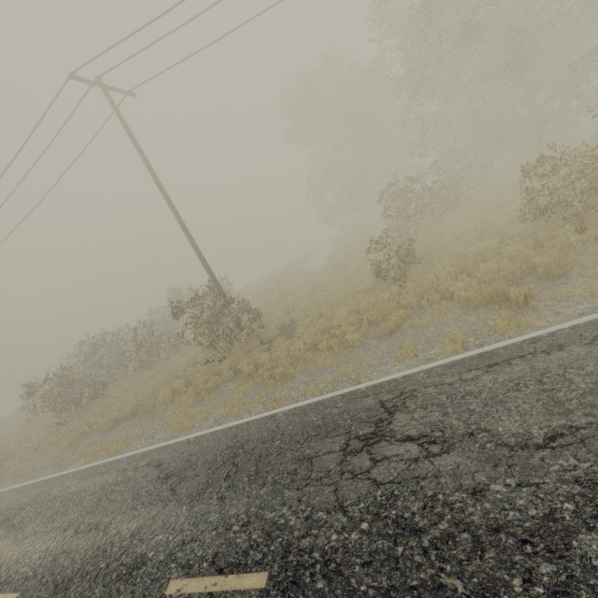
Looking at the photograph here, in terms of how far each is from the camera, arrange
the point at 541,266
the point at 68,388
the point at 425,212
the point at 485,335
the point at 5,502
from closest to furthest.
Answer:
the point at 485,335, the point at 541,266, the point at 5,502, the point at 425,212, the point at 68,388

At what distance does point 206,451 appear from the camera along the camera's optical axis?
7320 mm

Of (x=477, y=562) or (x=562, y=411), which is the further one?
(x=562, y=411)

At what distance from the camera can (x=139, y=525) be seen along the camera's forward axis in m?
5.98

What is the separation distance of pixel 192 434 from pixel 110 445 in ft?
15.5

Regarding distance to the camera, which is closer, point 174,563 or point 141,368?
point 174,563

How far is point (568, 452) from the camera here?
3.54 metres

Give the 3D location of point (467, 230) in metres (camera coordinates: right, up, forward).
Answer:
(7.70, 3.14, 13.66)

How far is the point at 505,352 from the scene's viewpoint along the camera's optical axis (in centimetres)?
559

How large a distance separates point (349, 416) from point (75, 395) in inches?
677

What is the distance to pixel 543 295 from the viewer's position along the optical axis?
6.79m

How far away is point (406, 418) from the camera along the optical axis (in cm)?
523

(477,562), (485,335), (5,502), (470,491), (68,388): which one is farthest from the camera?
(68,388)

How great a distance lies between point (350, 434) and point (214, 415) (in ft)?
17.3

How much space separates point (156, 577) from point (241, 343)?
9.19 m

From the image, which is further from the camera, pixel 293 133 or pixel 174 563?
pixel 293 133

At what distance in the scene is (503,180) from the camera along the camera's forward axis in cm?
1812

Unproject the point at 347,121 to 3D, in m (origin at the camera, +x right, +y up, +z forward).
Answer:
(4.28, 15.82, 26.58)

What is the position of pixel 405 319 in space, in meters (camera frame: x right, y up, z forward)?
(3.20, -0.61, 9.02)

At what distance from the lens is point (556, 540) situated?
2912mm

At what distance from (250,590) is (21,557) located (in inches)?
272

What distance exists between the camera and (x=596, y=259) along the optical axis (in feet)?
22.8
